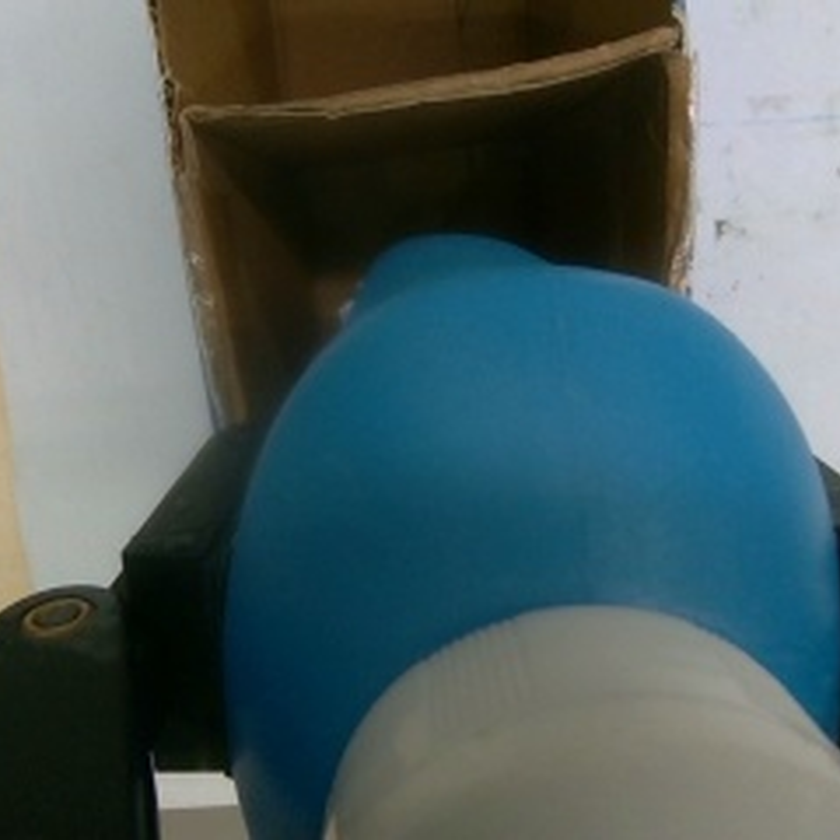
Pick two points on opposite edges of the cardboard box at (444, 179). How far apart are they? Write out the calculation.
True span ≈ 10.0 cm
Edge pixels: (183, 212), (687, 149)
Apparent span = √((687 - 183)² + (212 - 149)²) = 508 px
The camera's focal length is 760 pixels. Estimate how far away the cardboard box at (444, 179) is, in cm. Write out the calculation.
Depth = focal length · true span / apparent span = 760 · 10.0 / 508 = 15.0 cm
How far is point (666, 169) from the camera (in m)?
0.151
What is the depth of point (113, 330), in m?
0.330
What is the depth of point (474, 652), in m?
0.062
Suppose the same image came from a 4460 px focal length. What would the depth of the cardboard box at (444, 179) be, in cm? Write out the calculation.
Depth = focal length · true span / apparent span = 4460 · 10.0 / 508 = 87.8 cm
